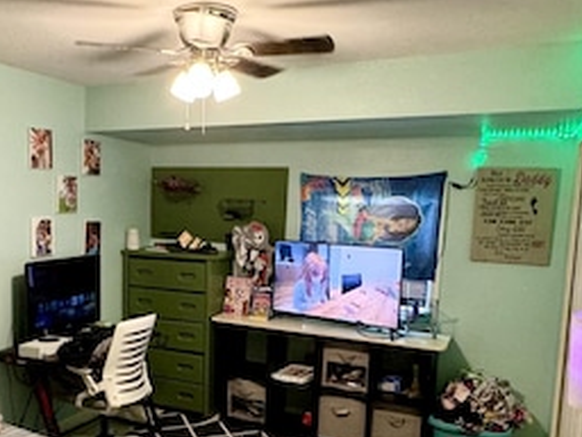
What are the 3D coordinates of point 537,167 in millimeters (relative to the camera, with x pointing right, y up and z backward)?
(1411, 278, -3735)

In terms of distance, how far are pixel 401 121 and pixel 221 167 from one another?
4.95 ft

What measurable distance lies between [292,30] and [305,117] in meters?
0.82

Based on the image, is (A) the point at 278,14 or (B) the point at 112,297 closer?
(A) the point at 278,14

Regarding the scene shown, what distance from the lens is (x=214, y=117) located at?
3.55m

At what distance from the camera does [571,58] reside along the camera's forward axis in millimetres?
3018

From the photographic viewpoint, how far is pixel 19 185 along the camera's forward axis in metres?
3.28

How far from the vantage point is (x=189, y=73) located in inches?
86.9

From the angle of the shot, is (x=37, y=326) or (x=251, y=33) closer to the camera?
(x=251, y=33)

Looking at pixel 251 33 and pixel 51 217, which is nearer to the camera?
pixel 251 33

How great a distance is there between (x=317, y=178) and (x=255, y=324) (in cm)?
113

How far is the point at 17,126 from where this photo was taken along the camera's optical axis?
10.7ft

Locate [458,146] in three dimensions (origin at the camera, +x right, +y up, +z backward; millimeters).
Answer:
(1010, 433, -3927)

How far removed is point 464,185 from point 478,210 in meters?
0.18

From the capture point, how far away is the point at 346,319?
396 centimetres

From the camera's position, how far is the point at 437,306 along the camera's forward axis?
394cm

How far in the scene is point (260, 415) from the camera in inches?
156

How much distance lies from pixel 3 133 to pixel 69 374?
1.49m

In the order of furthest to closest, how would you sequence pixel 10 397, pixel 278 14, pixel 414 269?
1. pixel 414 269
2. pixel 10 397
3. pixel 278 14

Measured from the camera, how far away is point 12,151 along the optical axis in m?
3.23

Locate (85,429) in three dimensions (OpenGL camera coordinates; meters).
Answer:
(-1.46, -1.48, -3.66)

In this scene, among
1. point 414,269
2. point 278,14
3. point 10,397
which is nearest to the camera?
point 278,14

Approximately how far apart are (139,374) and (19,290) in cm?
93
